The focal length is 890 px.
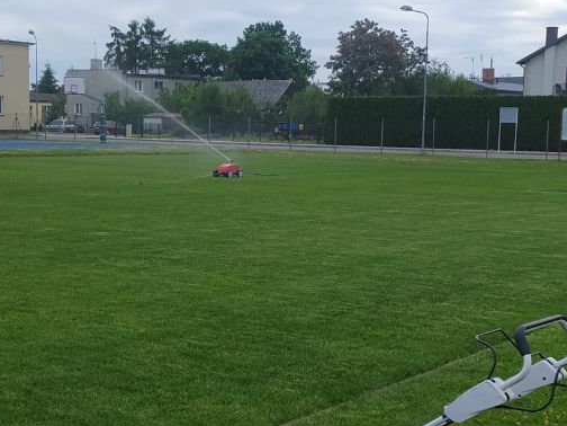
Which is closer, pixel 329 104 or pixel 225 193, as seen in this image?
pixel 225 193

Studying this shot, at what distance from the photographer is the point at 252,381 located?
6934 millimetres

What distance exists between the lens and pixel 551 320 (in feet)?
13.5

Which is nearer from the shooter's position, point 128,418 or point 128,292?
point 128,418

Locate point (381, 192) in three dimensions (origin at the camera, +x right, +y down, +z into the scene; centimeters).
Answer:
(278, -57, 2581)

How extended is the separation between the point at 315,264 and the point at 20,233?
567 centimetres

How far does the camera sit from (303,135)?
79.4m

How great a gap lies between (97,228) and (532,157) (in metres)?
41.8

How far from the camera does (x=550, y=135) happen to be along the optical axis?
59454mm

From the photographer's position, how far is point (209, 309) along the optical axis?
9.44m

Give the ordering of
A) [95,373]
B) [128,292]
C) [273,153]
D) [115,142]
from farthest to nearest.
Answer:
[115,142], [273,153], [128,292], [95,373]

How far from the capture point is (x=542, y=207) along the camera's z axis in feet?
71.3

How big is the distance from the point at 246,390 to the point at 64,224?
10.6 m

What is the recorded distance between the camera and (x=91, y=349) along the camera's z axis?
770 cm

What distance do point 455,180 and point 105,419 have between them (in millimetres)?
26892

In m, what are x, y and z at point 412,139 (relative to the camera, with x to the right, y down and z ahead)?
(9.45, -5.38, 67.25)

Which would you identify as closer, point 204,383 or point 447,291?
point 204,383

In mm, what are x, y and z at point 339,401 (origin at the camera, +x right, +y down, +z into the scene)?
(405, 1386, 6536)

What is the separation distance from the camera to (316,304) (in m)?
9.78

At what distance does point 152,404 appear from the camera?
20.8 ft

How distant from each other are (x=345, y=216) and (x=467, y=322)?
987cm

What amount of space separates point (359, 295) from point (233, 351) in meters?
2.88

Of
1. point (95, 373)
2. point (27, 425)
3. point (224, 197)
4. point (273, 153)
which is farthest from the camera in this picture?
point (273, 153)
